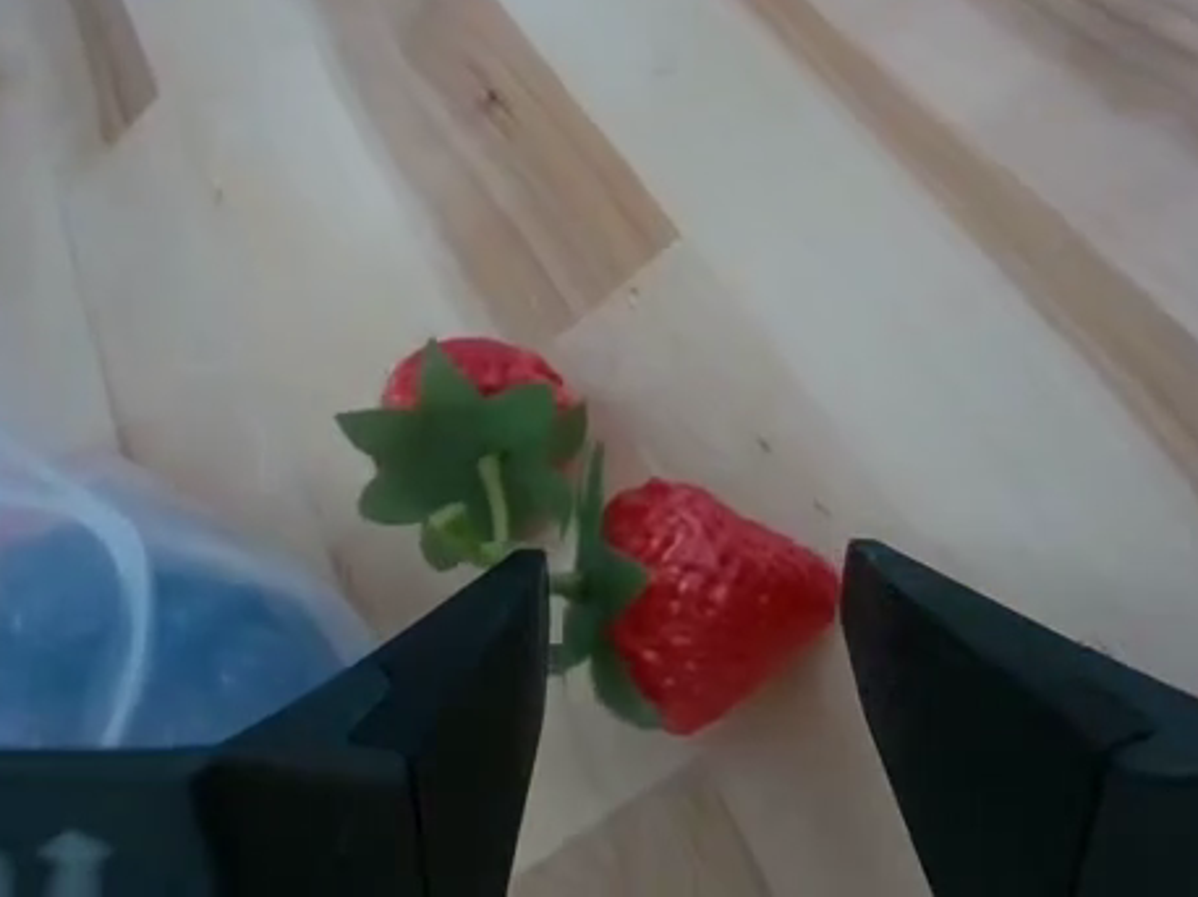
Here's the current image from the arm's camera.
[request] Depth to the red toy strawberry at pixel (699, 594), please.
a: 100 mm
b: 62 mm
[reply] a
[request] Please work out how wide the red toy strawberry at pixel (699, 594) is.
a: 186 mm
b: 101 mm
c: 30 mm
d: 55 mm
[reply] c
